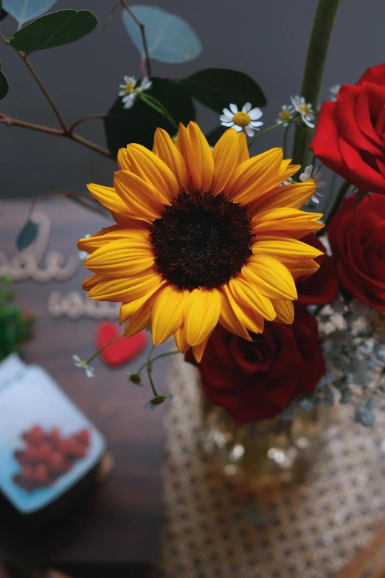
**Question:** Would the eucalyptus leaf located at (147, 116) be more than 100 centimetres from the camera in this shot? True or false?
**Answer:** False

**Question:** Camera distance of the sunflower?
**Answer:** Approx. 41 centimetres

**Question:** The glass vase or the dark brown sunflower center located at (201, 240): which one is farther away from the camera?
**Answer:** The glass vase

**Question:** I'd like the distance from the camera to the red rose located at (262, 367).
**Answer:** Approx. 44 centimetres

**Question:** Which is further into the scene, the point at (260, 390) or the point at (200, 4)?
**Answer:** The point at (200, 4)

